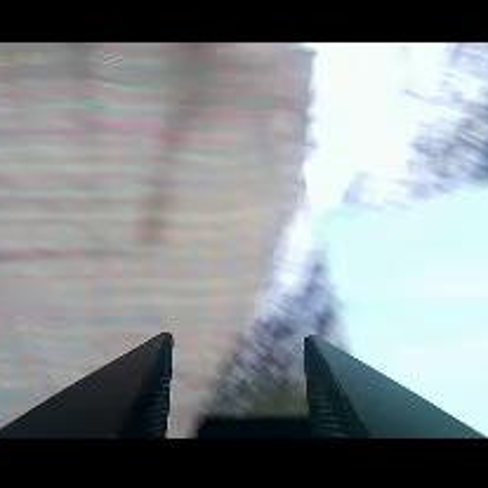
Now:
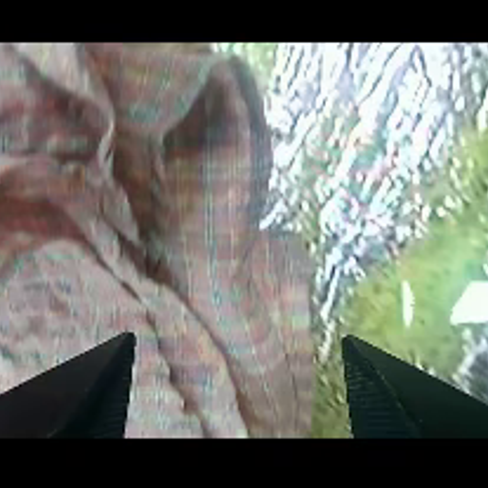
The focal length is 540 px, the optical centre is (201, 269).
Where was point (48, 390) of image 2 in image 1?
on the gripper
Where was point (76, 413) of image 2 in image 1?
on the gripper
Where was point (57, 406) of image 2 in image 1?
on the gripper
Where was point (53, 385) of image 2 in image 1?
on the gripper
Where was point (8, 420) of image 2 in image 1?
on the gripper
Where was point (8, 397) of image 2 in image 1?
on the gripper
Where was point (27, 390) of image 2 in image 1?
on the gripper
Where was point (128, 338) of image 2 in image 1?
on the gripper
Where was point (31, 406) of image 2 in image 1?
on the gripper
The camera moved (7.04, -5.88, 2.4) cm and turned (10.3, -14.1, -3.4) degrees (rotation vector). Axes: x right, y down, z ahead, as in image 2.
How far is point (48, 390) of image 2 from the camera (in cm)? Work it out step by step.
Same point in image 1: it moves with the camera, so can't triangulate
Depth by eye ≈ 12.1 cm
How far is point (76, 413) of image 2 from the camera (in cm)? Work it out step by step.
Same point in image 1: it moves with the camera, so can't triangulate
Depth by eye ≈ 12.2 cm
